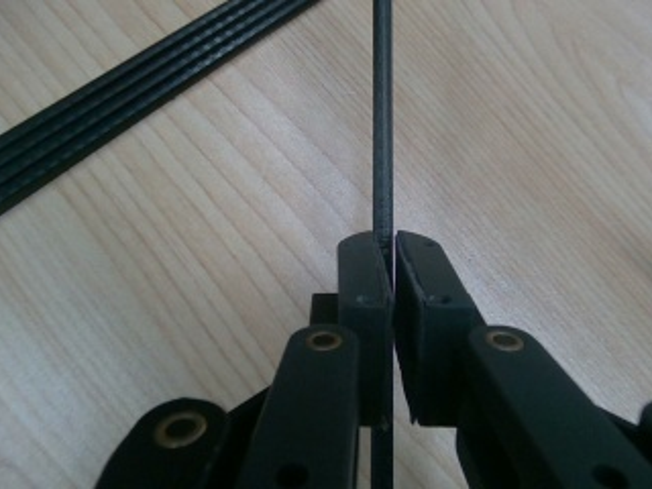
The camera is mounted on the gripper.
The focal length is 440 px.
<question>How far is point 524,192 from me, looking through this camera (millimeters)? A rough figure will do.</question>
<answer>Looks like 145 mm.</answer>
<question>Tell me how far it is between point 524,192 and point 487,361. Give it in millimeters. A rough figure will do.</question>
<answer>Roughly 98 mm.</answer>
<question>How far is point 345,371 from me, looking through this camera (millimeters)? A rough figure will do.</question>
<answer>63 mm from the camera.</answer>
<question>ok so point 27,129 and point 559,331, which one is further away from the camera in this shot</question>
<answer>That's point 27,129.</answer>
<question>Depth of point 292,23 from the viewer (millimeters)? A rough figure will do.</question>
<answer>167 mm from the camera.</answer>
<question>Camera distance of point 487,361 (millimeters)? A rough figure will do.</question>
<answer>It's roughly 64 mm from the lens.</answer>
<question>Calculate the distance from point 27,129 to point 292,23. Give it in millimeters. A rough figure will do.</question>
<answer>Roughly 100 mm in a straight line.</answer>
<question>Is point 49,196 at less than 70 mm from the camera?</question>
<answer>No.</answer>
